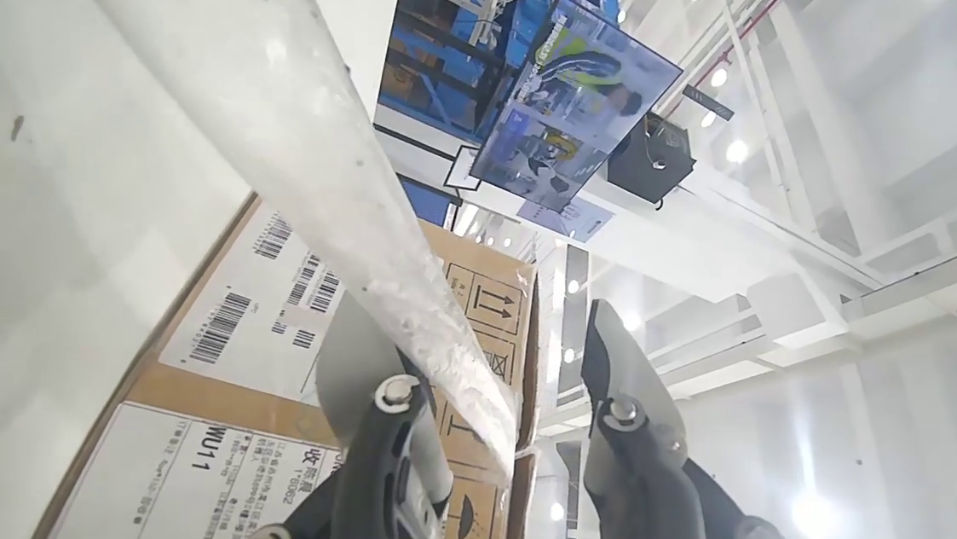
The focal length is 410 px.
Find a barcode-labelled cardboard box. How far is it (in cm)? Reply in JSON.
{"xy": [214, 451], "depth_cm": 15.5}
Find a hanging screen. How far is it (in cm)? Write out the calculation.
Location: (579, 109)
Edges: (515, 84), (617, 145)
Span in pixels = sqrt((617 - 515)**2 + (145 - 84)**2) = 119 px
True span ~ 77.3 cm
Depth = focal length * true span / span in pixels = 410 * 77.3 / 119 = 266.3 cm
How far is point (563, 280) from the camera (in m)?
5.714
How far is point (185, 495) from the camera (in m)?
0.145
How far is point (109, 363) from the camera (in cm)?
13.2
